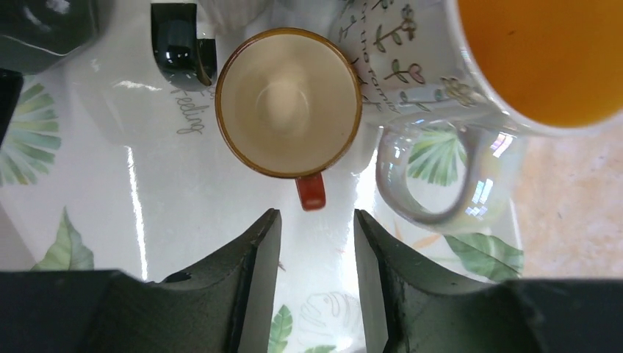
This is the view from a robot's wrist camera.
direction to move the leaf-print tray seen at (131,194) to reach the orange mug, left or right: right
Horizontal move in the image needed to bring the orange handle to the leaf-print tray seen at (131,194): left.
Looking at the image, the orange handle is positioned relative to the orange mug in this vertical direction: down.
